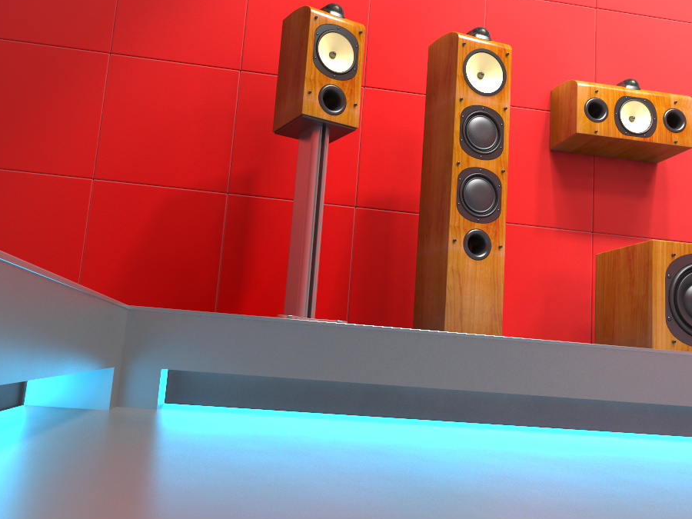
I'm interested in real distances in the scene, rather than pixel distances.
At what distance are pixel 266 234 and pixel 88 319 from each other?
4.48 ft

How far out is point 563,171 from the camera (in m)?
2.85

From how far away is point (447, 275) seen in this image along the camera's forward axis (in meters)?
2.12

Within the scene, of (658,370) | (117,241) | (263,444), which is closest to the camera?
(263,444)

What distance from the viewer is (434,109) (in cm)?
234

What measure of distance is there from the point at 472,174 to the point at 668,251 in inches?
26.6

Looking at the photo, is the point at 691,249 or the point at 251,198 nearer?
the point at 691,249

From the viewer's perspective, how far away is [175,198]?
2.57 metres

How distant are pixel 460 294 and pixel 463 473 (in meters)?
1.10

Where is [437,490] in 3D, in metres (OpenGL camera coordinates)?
(0.12, -0.30, -0.90)

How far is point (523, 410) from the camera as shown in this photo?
2077 mm

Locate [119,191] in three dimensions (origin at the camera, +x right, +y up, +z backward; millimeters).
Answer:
(-849, 254, -2539)

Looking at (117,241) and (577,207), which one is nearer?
(117,241)

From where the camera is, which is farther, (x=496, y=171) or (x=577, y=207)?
(x=577, y=207)

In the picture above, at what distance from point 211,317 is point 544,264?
61.0 inches

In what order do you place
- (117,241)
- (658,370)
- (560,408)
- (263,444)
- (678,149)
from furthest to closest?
(678,149) > (117,241) > (560,408) > (658,370) > (263,444)

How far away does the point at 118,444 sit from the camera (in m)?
1.08

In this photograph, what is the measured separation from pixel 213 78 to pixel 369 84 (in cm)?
62

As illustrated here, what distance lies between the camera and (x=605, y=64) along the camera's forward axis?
9.69 ft

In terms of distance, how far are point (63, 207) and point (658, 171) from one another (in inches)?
95.4

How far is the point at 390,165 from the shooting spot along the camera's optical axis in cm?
273

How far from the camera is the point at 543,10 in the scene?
2936mm

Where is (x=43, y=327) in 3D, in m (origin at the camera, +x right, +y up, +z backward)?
(-0.43, -0.10, -0.97)
